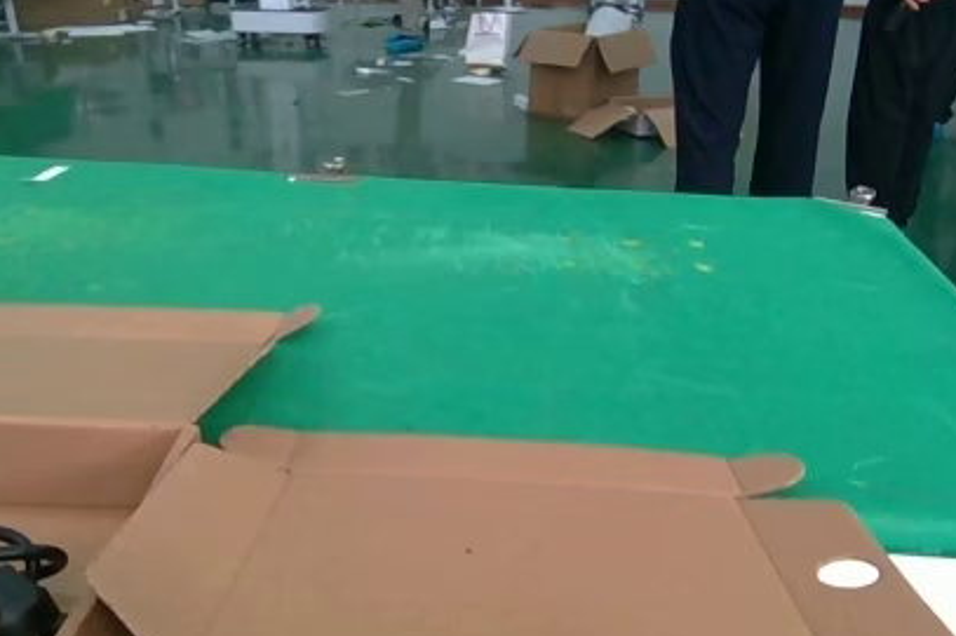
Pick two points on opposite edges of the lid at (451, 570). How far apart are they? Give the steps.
Real span ~ 31.6 cm
Endpoints: (105, 552), (914, 595)
Span in the image = sqrt((914 - 105)**2 + (595 - 552)**2) = 810 px
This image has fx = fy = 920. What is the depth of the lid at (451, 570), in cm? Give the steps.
Depth = focal length * real span / span in the image = 920 * 31.6 / 810 = 35.9 cm
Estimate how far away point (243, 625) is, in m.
0.338
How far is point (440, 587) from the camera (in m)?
0.371
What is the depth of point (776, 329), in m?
0.656
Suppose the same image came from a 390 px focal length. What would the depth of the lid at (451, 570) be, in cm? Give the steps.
Depth = focal length * real span / span in the image = 390 * 31.6 / 810 = 15.2 cm
